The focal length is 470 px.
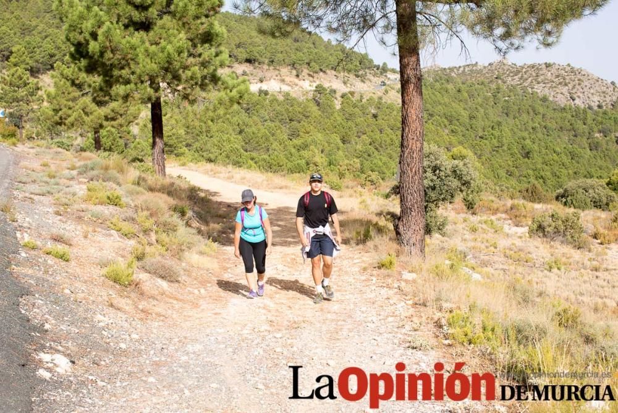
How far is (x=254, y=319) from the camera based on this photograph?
606 cm

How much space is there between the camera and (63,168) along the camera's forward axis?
14.2 m

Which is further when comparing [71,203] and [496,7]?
[71,203]

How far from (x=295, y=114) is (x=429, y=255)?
65976 mm

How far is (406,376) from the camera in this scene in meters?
4.35

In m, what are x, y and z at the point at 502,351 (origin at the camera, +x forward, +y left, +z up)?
(4.62, -1.91, -1.43)

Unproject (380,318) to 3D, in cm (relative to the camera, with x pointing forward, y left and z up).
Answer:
(607, -92, -145)

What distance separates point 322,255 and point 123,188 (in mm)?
7004

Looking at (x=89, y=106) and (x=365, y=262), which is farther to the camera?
(x=89, y=106)

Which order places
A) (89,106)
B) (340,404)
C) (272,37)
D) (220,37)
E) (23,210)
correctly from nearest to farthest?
(340,404)
(23,210)
(272,37)
(220,37)
(89,106)

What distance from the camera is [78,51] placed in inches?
520

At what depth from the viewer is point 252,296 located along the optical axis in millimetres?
6980

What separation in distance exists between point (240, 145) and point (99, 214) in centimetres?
4341

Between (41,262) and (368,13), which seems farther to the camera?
(368,13)

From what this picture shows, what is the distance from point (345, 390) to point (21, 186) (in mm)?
9315

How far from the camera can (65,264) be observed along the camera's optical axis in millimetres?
6328

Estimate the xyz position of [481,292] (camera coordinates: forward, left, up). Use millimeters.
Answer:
(6543, -2412, -1200)

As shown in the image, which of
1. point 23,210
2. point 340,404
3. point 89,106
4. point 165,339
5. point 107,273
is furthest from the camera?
point 89,106

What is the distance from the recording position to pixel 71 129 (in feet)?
86.5

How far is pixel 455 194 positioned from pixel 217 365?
1472cm

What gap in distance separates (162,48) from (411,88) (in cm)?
699

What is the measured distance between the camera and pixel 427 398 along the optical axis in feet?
13.0

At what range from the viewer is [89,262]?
22.1ft
